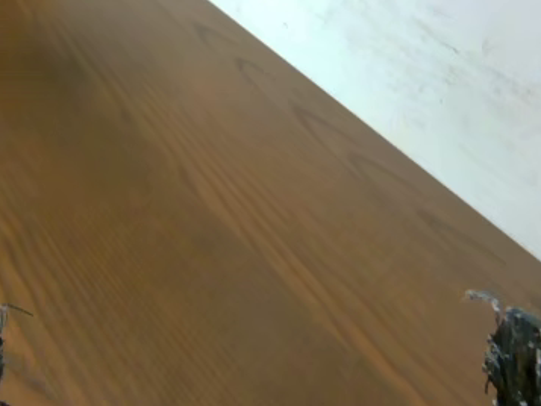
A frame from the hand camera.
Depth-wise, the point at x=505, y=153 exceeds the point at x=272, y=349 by 269 millimeters.
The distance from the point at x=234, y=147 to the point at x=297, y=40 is 302 millimeters.
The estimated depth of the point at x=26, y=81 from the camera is 406 millimeters.
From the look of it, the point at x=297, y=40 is 706 millimeters from the camera.
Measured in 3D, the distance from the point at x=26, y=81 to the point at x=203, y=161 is 168 millimeters.
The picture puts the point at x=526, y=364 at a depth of 84 millimeters.
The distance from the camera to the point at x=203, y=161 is 436 millimeters.
